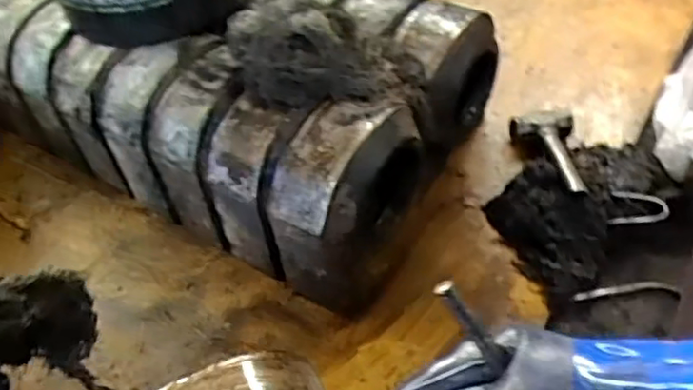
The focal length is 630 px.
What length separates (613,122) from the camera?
1060 millimetres

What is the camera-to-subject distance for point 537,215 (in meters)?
0.882

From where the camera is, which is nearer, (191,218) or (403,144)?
(403,144)

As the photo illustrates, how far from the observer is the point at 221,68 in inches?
32.48

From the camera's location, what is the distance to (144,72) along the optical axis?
86.2 cm

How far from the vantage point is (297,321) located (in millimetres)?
843

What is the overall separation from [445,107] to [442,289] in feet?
1.744

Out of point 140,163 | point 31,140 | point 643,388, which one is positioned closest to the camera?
point 643,388

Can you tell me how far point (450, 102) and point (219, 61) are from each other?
0.320m

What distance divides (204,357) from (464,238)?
40.4 cm

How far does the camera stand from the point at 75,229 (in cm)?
98.7

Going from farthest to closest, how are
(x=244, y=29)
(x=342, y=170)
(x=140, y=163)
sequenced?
(x=140, y=163) → (x=244, y=29) → (x=342, y=170)

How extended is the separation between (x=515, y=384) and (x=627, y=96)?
0.888 meters

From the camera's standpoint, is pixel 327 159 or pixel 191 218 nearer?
pixel 327 159

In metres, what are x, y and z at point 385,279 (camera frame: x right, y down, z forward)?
(0.055, 0.119, 0.892)

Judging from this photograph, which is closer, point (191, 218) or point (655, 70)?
point (191, 218)

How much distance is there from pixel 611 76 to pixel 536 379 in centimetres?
93.6

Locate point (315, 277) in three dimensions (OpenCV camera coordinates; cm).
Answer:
(-4.0, 10.7, 81.5)

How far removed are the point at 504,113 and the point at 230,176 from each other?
0.539 m

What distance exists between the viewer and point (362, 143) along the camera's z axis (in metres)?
0.718

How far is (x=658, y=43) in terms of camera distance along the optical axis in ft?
3.987

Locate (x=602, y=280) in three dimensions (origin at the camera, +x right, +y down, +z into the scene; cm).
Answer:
(34.2, 11.4, 84.1)

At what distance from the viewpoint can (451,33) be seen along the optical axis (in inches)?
33.91
